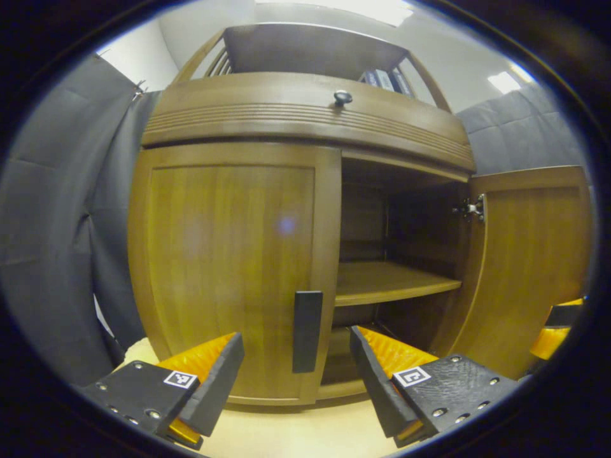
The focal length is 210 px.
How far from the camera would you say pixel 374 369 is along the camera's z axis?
7.8cm

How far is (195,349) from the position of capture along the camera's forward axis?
0.304ft

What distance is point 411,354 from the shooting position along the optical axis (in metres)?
0.086

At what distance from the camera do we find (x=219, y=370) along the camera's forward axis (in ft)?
0.257

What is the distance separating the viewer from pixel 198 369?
0.074m
